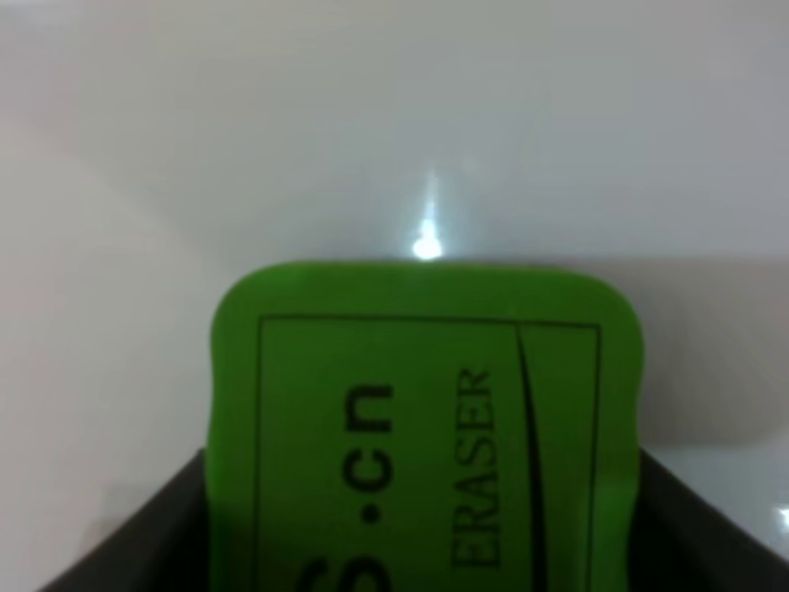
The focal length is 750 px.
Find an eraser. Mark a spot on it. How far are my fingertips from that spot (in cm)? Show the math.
Where the fingertips would meet: at (413, 484), depth ≈ 12.0 cm
Eraser: at (425, 432), depth ≈ 9.5 cm
Forward = object depth − fingertip depth = 9.5 − 12.0 = -2.5 cm
Right of the fingertips ≈ 0.1 cm
Down from the fingertips ≈ -1.3 cm
Straight-line distance = √(forward² + right² + down²) = √((-2.5)² + 0.1² + (-1.3)²) = 2.8 cm
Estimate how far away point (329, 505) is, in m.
0.095
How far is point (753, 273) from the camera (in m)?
0.129
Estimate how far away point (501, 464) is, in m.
0.095
